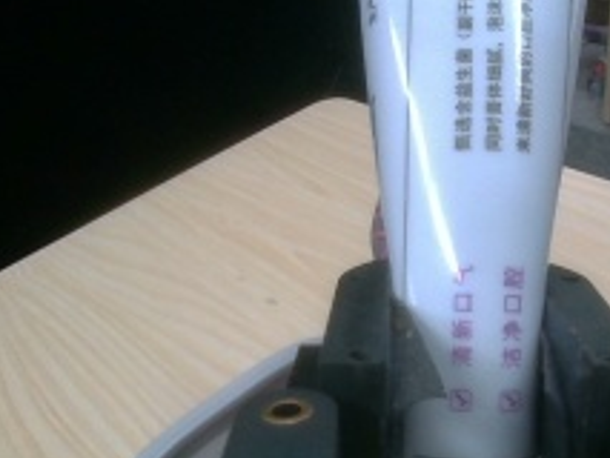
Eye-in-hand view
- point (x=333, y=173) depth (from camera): 45.9 cm
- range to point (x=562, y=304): 8.4 cm
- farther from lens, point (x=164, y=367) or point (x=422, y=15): point (x=164, y=367)
